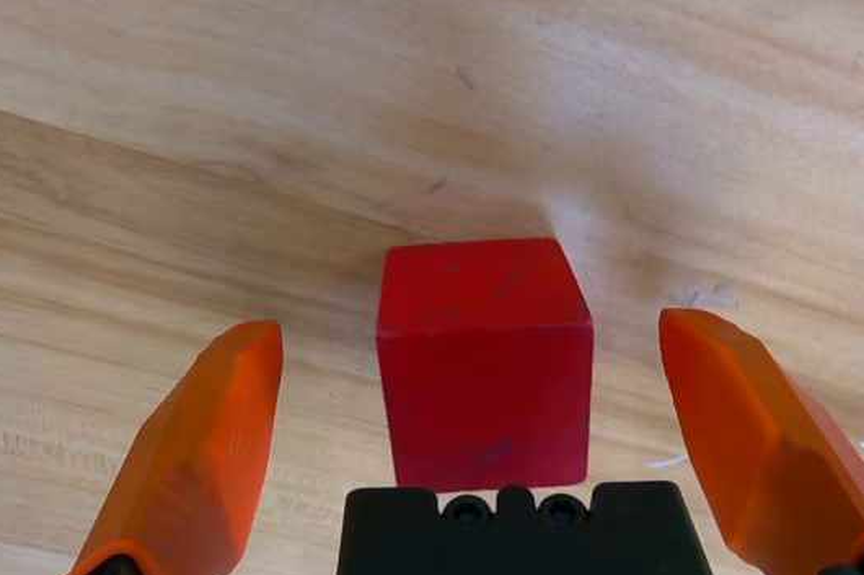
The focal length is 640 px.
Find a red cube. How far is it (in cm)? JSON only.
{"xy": [486, 359], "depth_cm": 11.4}
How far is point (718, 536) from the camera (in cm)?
19.7
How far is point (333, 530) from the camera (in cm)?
19.6
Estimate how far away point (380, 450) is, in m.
0.181
